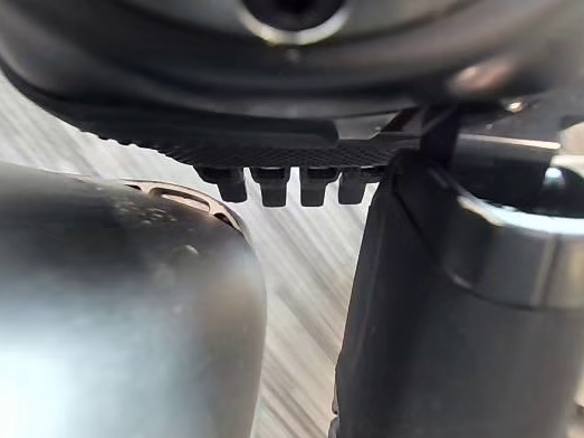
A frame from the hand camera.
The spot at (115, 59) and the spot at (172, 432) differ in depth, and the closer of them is the spot at (115, 59).
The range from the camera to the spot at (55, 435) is 7.2 centimeters.
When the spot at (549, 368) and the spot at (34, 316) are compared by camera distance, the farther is the spot at (34, 316).
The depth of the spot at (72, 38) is 4.8 centimeters.
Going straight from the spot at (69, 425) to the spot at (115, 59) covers 7.9 centimeters.
